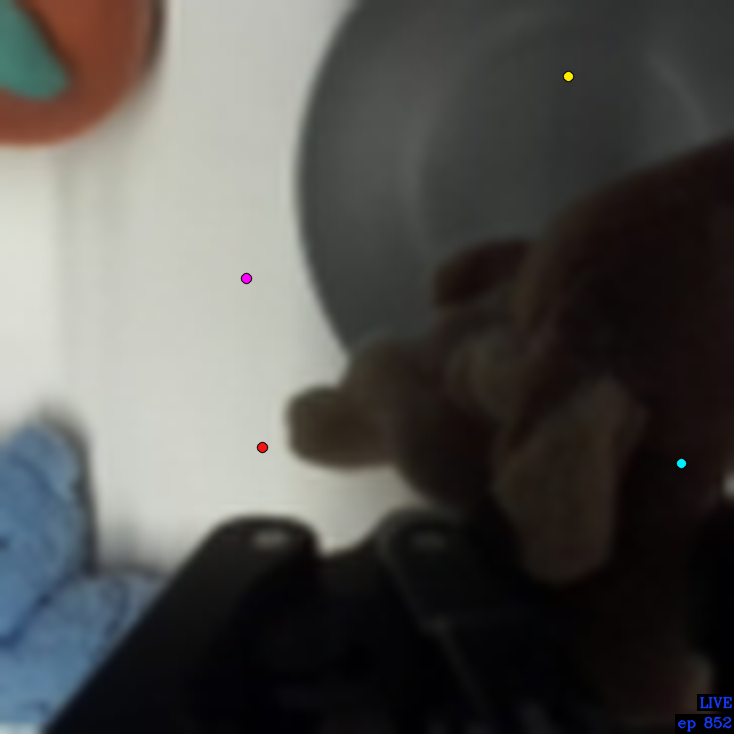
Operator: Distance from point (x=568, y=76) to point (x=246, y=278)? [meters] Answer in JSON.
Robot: {"value_m": 0.137}
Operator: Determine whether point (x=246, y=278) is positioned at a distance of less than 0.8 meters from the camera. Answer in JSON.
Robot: {"value": true}
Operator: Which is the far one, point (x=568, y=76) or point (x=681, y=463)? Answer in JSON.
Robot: {"value": "point (x=568, y=76)"}
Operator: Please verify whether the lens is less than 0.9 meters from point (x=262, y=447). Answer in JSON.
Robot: {"value": true}
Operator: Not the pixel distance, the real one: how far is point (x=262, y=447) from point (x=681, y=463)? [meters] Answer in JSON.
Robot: {"value_m": 0.275}
